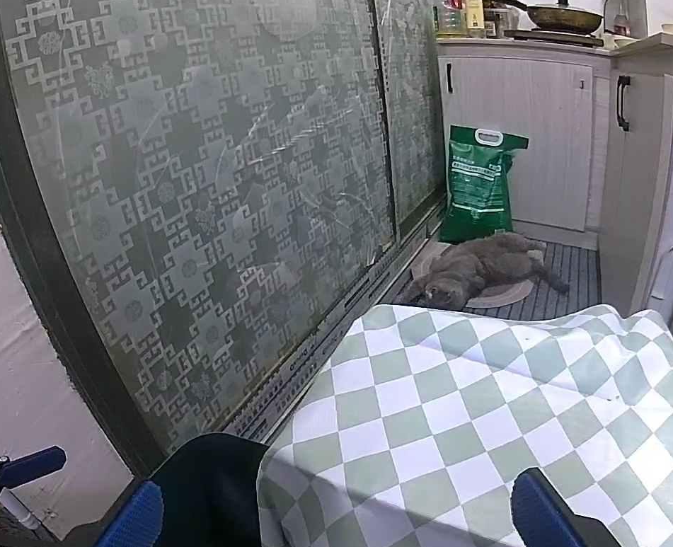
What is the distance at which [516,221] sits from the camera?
151.2cm

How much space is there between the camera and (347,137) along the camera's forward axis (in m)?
0.938

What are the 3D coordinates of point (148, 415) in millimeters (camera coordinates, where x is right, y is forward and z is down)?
(-265, 543, 191)

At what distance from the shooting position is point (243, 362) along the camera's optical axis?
728 mm

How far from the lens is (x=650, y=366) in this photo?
261mm

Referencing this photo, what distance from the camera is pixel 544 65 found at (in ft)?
3.911

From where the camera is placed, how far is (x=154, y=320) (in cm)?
54.6

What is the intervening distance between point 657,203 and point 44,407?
831mm

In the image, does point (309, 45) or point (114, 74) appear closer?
point (114, 74)

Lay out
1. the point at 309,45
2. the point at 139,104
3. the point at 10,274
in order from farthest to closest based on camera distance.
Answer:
the point at 309,45 → the point at 139,104 → the point at 10,274

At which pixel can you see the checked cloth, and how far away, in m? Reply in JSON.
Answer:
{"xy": [478, 439], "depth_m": 0.245}

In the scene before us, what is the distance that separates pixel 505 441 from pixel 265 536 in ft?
0.580

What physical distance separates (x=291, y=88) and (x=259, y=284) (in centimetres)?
36.3

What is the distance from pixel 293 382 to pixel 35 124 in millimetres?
670

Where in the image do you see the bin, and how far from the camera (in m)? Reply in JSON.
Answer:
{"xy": [209, 531], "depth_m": 0.510}

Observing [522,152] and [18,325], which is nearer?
[18,325]

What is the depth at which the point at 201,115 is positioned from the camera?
570 millimetres

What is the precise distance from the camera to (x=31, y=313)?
1.145ft

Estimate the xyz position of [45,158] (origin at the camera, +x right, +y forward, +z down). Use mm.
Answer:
(-305, 378, -138)
